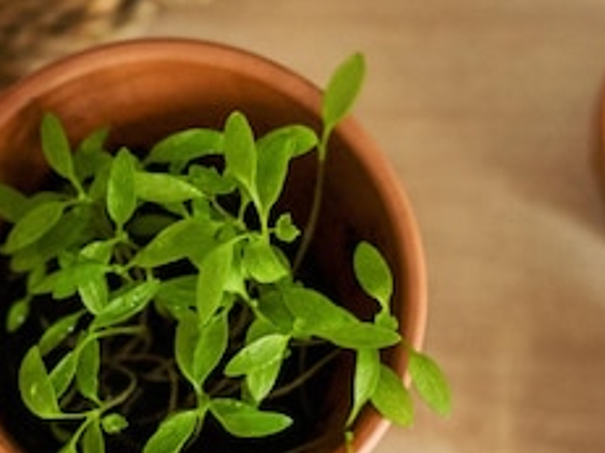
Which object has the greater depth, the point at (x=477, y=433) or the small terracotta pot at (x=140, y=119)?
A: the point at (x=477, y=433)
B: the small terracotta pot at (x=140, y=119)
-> A
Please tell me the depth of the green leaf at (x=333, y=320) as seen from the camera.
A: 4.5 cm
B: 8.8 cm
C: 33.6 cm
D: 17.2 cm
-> C
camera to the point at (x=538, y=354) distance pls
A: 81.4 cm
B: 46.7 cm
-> B
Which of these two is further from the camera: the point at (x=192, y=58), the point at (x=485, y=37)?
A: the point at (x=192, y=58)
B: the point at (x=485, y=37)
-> B
